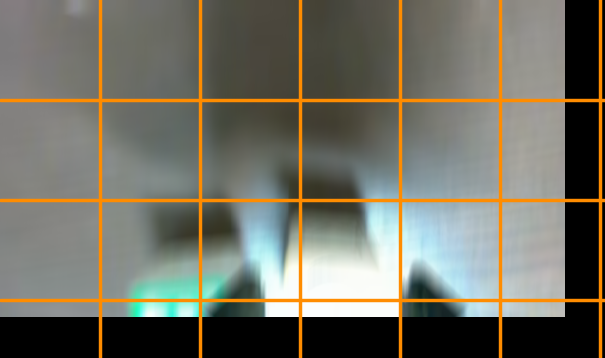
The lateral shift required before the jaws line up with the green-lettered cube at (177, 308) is 1.8 in left.
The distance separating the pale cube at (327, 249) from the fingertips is 1.1 in.
